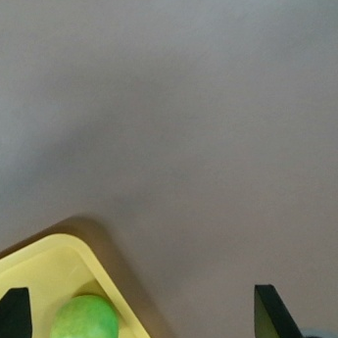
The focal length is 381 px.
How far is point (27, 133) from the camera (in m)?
0.413
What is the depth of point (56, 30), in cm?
38.1
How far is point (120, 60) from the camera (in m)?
0.392
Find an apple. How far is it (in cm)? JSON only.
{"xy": [84, 331], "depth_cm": 41.5}
